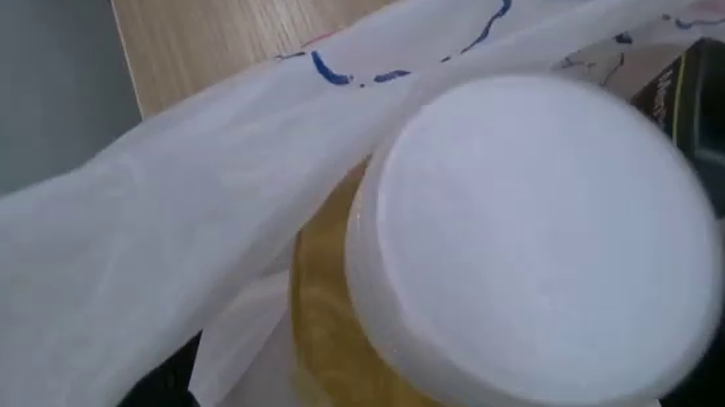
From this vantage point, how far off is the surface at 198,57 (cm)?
About 28.6 centimeters from the camera.
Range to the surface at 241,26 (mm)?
300 millimeters, roughly.
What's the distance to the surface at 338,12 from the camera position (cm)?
It's roughly 31.5 centimeters from the lens.
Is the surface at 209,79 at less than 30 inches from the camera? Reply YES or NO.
YES
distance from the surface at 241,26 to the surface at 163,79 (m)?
I'd say 0.066 meters.
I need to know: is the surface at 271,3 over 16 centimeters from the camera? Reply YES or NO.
YES
